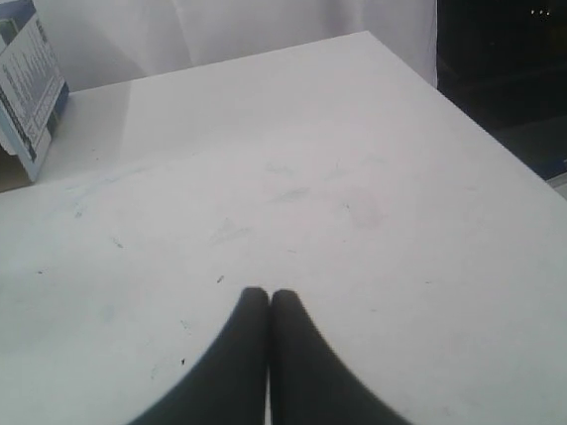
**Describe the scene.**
A mostly bare white surface with small dark marks and faint scuffs fills most of the view. Dark gripper fingers point in from the bottom edge, and part of a pale, blue-edged object shows at the upper left. The area at the upper right is dark.

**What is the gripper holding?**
The gripper doesn't appear to be holding anything.

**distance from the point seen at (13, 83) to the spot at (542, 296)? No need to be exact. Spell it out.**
Five hundred nine millimetres

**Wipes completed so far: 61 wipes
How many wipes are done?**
61 wipes

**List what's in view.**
White surface, dark gripper fingers, partly visible pale object with blue edges

